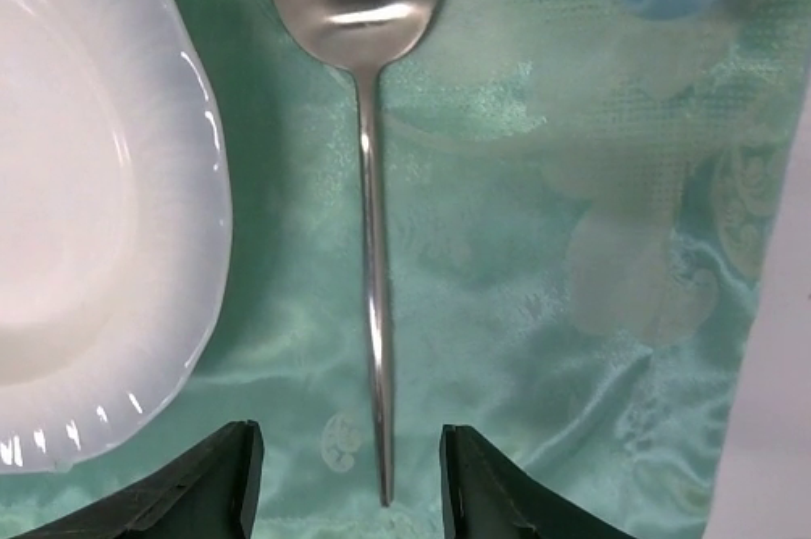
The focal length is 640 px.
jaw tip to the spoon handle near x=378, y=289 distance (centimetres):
8
